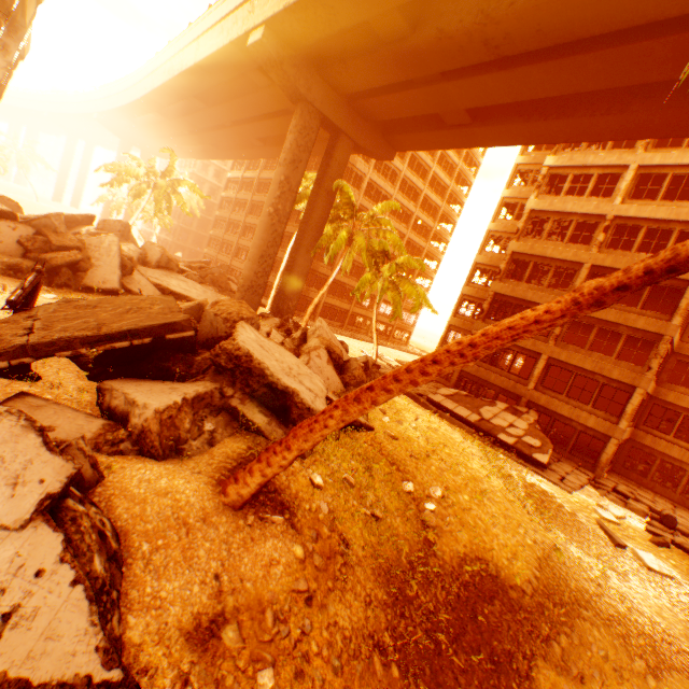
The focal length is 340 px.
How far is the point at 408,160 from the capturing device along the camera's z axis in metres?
42.1

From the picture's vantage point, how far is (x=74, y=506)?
3.87 m

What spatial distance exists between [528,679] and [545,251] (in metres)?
22.2

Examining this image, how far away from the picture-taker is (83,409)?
627cm

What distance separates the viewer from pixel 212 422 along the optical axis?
22.5ft

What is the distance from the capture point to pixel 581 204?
21.6m

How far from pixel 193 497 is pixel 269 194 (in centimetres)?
2005

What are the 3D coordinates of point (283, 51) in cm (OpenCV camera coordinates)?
(-322, -1551, 1822)

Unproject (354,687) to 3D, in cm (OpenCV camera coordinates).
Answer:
(15, 493, 496)

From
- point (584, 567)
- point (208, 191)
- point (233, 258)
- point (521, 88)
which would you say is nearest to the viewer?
point (584, 567)

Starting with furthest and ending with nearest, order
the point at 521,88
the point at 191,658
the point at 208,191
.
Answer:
the point at 208,191
the point at 521,88
the point at 191,658

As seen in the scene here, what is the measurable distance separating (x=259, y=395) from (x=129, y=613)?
4.28 m

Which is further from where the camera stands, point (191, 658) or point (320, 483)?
point (320, 483)

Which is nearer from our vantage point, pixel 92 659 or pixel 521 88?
pixel 92 659

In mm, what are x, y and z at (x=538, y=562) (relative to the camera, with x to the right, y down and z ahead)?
(5504, 6175, 9758)

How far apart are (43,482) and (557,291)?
25.3m

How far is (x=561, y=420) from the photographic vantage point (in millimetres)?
20734

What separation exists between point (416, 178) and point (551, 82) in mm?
31599

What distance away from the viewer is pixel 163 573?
425 cm

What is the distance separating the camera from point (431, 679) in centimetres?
616

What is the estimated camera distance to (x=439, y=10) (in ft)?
45.6

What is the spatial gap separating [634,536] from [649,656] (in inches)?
256

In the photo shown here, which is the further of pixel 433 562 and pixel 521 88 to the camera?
pixel 521 88
